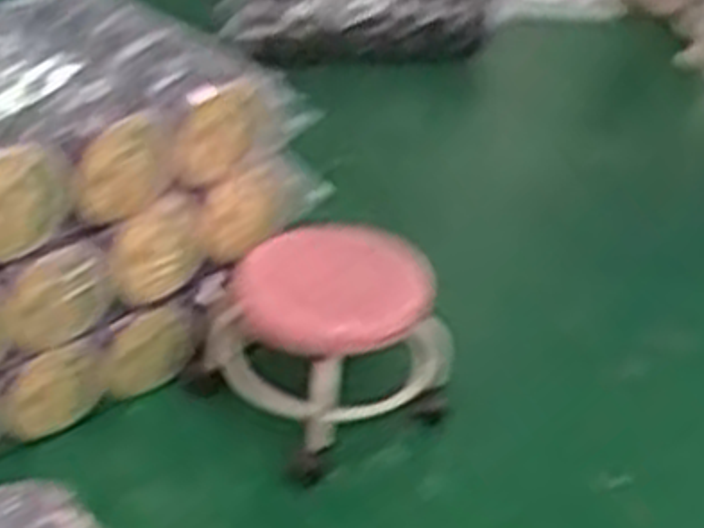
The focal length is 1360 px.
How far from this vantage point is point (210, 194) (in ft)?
6.028

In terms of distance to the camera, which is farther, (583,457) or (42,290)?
(583,457)

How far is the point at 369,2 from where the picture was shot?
2.749m

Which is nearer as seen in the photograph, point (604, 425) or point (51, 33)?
point (51, 33)

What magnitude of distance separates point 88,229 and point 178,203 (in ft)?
0.445

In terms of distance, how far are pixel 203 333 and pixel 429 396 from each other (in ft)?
1.094

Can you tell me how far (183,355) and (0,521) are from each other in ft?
1.917

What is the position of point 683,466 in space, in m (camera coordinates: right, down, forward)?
(0.477, 0.292, 1.975)

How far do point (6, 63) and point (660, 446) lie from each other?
106.3cm

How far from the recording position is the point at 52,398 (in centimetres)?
183.3

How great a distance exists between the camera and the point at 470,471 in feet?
6.328

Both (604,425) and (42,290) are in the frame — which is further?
(604,425)

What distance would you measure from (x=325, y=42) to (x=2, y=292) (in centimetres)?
115.7

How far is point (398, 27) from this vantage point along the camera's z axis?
279.6cm

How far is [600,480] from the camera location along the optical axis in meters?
1.933

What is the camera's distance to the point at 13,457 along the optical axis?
1831mm

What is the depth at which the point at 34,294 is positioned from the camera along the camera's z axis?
1725mm

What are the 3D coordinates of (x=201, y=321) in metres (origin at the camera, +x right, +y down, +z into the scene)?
(-0.213, 0.081, 1.922)

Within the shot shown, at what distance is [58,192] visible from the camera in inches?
64.70

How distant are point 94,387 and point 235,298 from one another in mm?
235

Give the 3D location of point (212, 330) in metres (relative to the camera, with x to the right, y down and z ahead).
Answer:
(-0.198, 0.094, 1.925)
